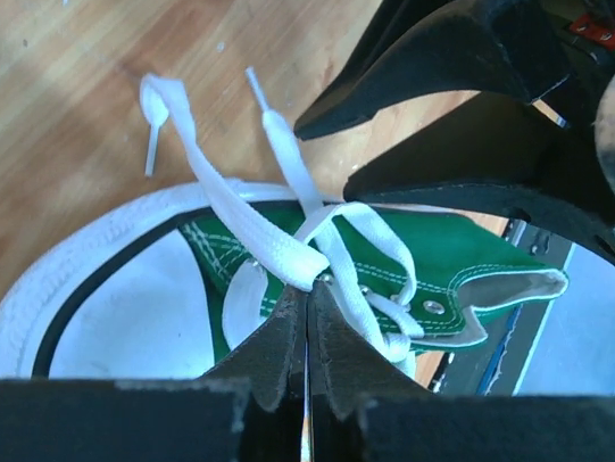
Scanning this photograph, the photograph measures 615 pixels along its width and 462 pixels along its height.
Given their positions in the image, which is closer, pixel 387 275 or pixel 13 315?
pixel 13 315

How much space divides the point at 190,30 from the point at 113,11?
0.093ft

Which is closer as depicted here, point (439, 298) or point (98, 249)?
point (98, 249)

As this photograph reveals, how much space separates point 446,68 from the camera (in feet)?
0.40

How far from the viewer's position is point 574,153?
0.14 m

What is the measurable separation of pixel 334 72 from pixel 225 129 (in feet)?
0.22

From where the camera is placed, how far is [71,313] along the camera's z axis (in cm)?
12.9

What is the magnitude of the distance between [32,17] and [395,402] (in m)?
0.16

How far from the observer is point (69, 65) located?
154 mm

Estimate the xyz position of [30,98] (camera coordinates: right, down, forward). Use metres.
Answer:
(-0.083, -0.040, 0.147)

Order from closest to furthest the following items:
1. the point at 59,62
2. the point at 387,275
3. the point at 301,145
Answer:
the point at 59,62
the point at 387,275
the point at 301,145

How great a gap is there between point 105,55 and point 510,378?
39.6 centimetres

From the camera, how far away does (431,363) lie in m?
0.33

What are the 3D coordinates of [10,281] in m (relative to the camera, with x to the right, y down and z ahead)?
(-0.090, 0.015, 0.150)

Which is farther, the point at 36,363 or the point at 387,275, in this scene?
the point at 387,275

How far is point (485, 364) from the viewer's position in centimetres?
38.7

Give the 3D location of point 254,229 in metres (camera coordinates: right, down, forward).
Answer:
(-0.014, 0.000, 0.129)

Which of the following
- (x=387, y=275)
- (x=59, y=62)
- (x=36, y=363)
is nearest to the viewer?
(x=36, y=363)

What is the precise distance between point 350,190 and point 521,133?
7.1cm

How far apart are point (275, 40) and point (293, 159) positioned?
0.174 feet

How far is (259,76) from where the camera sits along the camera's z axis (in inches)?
8.03

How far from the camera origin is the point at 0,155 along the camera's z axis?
0.14 metres

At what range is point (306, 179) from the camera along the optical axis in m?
0.20
